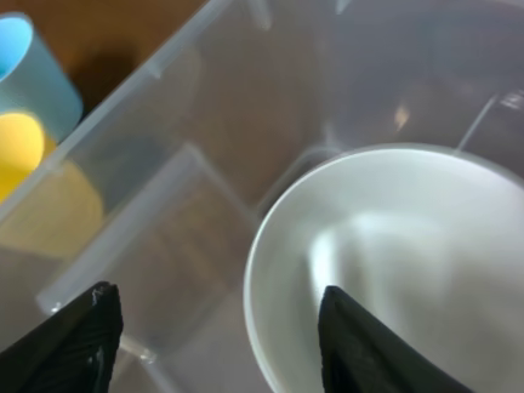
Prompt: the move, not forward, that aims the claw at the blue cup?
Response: left: 14.0 cm / up: 1.2 cm

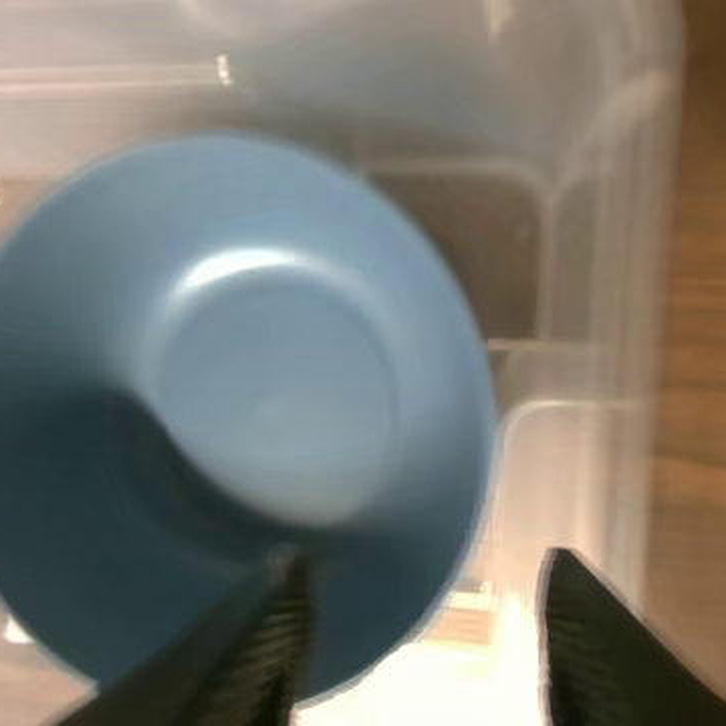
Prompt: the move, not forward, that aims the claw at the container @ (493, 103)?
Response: right: 2.8 cm / up: 5.6 cm

